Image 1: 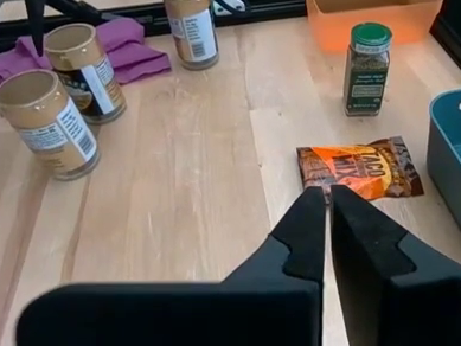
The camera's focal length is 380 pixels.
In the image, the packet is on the right.
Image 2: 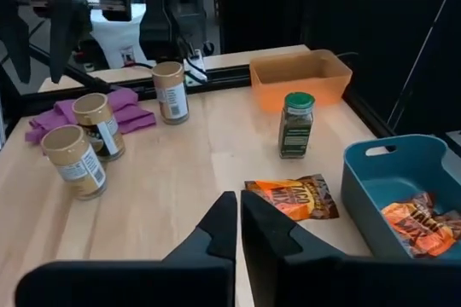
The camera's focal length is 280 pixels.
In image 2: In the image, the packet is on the right.
